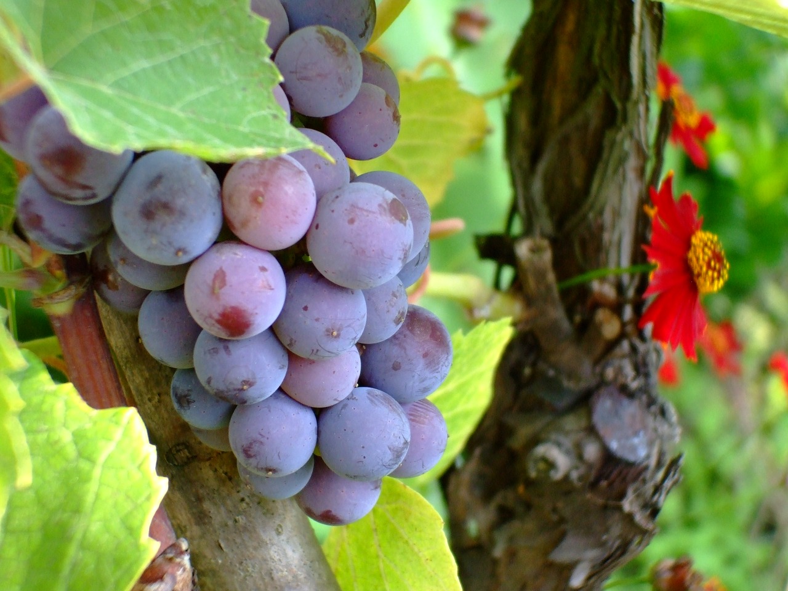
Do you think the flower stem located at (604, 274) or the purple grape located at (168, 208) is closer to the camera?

purple grape

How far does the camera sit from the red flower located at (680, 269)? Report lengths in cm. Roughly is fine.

23

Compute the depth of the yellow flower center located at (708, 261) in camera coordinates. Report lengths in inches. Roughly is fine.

9

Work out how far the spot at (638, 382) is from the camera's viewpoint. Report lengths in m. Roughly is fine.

0.23

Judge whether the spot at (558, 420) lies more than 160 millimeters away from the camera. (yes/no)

Yes.

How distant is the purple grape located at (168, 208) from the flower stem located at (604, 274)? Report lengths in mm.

128

